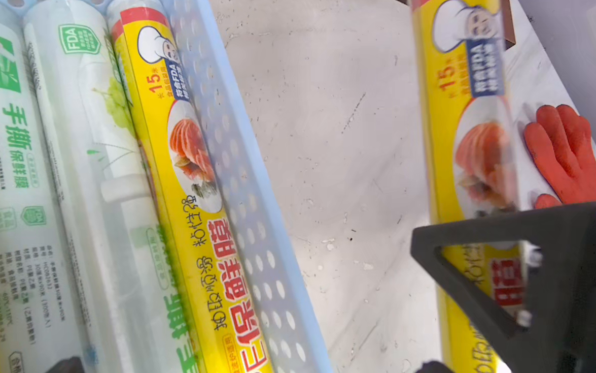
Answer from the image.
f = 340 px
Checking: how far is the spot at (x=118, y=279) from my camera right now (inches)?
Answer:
Around 6.4 inches.
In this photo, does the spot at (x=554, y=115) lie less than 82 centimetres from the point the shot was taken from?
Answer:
Yes.
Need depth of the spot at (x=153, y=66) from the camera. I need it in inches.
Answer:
Around 7.9 inches.
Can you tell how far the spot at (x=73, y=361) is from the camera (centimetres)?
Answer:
Around 8.3 centimetres.
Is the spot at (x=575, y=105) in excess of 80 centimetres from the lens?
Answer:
No.
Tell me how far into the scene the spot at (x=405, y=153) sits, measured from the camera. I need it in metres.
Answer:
Around 0.339 metres.
